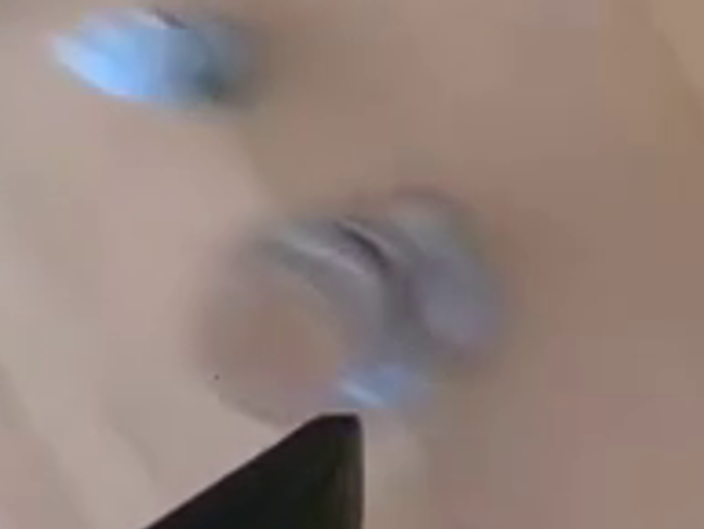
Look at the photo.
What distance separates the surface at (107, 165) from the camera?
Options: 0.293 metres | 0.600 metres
0.293 metres

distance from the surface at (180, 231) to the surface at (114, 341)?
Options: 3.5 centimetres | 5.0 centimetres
3.5 centimetres

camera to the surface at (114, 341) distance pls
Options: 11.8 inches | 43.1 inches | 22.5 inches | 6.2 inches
11.8 inches

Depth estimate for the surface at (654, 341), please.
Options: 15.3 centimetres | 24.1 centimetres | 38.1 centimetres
24.1 centimetres

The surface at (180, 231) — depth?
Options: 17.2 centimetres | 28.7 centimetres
28.7 centimetres

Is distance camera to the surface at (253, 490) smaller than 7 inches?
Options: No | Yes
Yes

